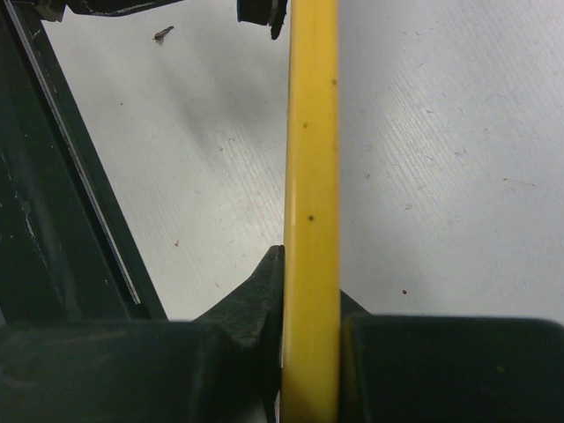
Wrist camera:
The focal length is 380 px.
The camera sees the spot at pixel [242, 243] at a depth of 0.32 metres.
The camera sees the spot at pixel [256, 74] at a depth of 0.32 metres.
The camera sees the spot at pixel [381, 30] at a depth of 0.29 metres.
